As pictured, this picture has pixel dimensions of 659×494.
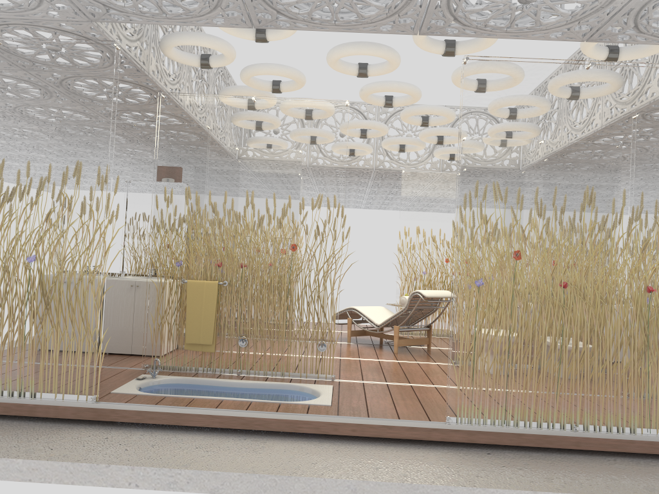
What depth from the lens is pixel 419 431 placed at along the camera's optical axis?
4.00 m

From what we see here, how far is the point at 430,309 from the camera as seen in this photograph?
289 inches

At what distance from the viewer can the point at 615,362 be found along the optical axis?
396 cm

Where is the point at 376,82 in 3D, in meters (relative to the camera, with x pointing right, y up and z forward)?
(0.51, 1.81, 6.28)

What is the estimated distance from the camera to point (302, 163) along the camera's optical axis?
5316mm

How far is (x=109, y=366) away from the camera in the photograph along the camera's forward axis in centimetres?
540

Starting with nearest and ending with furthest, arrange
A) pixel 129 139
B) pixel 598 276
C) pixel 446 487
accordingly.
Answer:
pixel 446 487 → pixel 598 276 → pixel 129 139

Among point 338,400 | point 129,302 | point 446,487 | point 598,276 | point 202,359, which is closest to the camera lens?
point 446,487

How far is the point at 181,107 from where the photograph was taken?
5360 mm

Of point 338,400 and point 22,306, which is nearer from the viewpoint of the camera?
point 22,306

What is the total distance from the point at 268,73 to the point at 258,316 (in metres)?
2.50

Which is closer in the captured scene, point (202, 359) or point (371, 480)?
point (371, 480)

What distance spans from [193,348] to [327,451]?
6.38ft

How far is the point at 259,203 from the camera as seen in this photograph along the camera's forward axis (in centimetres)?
532

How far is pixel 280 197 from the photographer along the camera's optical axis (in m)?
5.31

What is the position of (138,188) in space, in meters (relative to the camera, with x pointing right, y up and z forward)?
(-2.21, 0.68, 6.59)

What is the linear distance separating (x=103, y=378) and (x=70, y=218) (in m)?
1.54

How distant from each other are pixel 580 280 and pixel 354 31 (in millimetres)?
2408

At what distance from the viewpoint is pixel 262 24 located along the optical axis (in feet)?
13.6

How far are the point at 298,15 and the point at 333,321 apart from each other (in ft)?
8.69

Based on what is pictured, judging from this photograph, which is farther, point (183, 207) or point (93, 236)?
point (183, 207)

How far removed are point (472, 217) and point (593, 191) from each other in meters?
0.86

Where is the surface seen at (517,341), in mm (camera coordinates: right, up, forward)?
(1309, -658, 3981)
